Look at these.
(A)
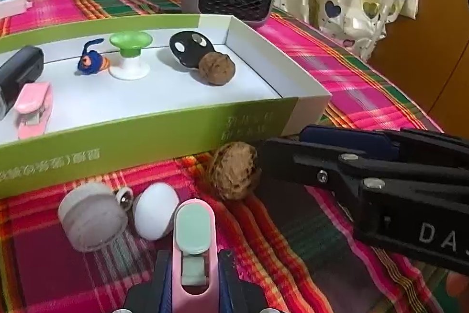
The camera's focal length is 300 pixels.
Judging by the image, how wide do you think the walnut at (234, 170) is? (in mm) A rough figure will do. 25mm
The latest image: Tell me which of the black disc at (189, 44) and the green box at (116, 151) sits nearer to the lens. the green box
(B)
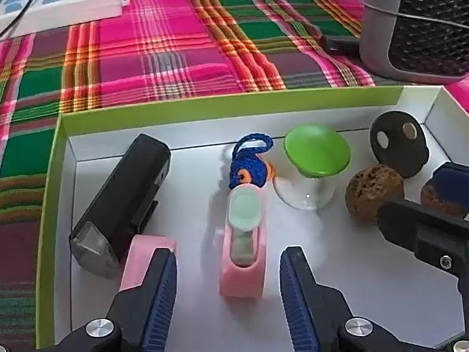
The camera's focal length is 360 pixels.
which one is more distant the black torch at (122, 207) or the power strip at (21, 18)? the power strip
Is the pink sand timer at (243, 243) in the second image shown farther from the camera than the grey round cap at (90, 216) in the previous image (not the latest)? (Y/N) Y
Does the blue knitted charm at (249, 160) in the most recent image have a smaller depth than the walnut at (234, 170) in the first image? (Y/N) N
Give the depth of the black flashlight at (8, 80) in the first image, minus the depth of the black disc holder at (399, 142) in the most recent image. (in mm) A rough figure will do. -36mm
